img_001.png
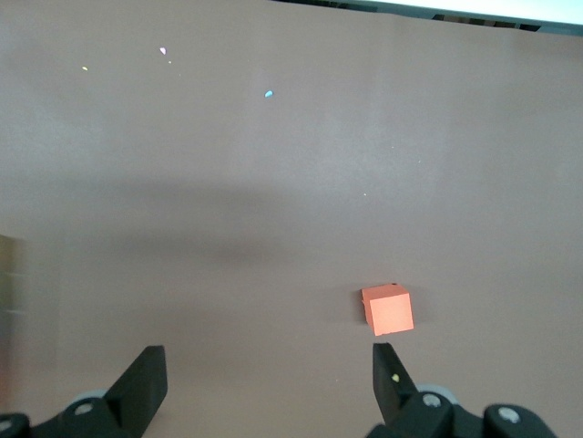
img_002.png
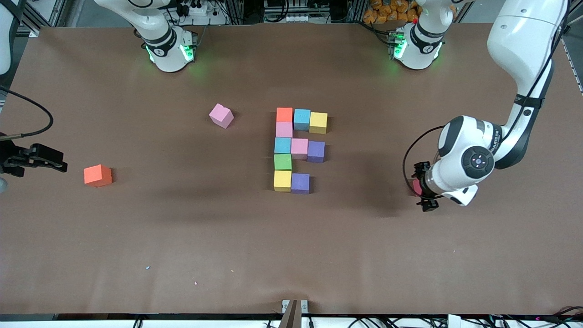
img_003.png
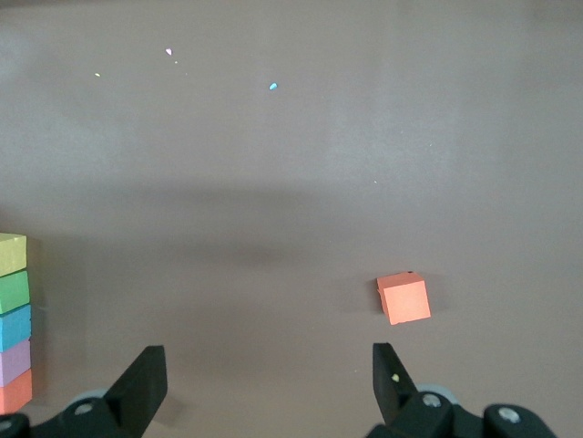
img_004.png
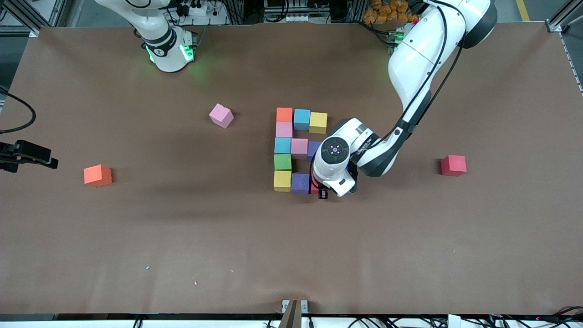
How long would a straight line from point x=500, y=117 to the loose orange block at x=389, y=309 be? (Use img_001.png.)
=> 354mm
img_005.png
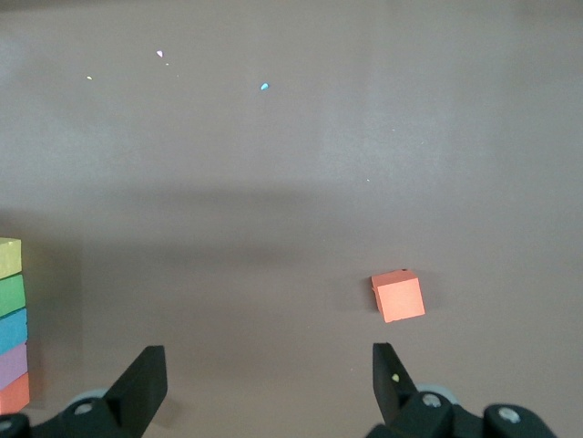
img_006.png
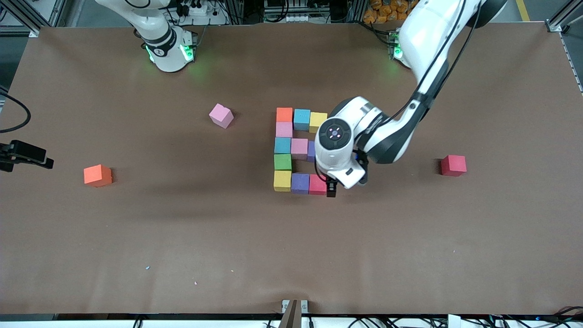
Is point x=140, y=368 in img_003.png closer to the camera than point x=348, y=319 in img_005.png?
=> yes
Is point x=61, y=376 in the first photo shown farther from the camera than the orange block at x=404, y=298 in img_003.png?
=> yes
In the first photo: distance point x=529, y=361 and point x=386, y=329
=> 292mm
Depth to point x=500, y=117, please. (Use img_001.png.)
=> 560mm
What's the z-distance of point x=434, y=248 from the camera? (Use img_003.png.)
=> 573mm
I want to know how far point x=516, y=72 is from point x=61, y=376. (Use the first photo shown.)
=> 916mm
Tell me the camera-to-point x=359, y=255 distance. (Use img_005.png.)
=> 584mm
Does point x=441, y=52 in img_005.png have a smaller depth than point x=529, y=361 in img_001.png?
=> yes
